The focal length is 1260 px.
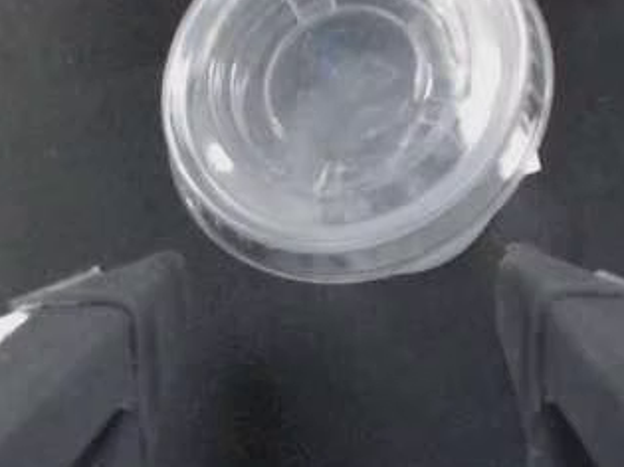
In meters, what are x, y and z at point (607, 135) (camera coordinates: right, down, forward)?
(0.039, -0.013, 0.167)

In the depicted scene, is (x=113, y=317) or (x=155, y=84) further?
(x=155, y=84)

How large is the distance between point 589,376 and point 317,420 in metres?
0.079

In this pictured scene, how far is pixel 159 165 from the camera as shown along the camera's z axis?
0.599ft

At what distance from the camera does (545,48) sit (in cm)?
16.9

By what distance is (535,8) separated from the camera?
0.173 metres

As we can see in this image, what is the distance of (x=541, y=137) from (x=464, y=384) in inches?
1.36

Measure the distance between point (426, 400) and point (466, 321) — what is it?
0.038ft

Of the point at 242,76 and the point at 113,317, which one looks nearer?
the point at 113,317

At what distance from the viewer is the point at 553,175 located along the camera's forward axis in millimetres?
167

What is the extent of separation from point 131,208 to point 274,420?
1.52 inches

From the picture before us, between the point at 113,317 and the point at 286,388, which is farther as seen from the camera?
the point at 286,388

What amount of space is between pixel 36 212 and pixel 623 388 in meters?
0.121

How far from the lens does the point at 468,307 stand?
0.163 metres

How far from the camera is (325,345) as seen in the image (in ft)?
0.547

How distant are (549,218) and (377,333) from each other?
0.027 m

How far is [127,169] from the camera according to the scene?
18.4 centimetres

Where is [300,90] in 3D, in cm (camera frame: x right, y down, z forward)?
(-0.2, -1.8, 16.3)

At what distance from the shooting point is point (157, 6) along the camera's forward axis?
192mm

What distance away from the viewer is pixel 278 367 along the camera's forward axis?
167 mm

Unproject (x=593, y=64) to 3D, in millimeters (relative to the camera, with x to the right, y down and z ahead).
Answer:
(38, -23, 171)
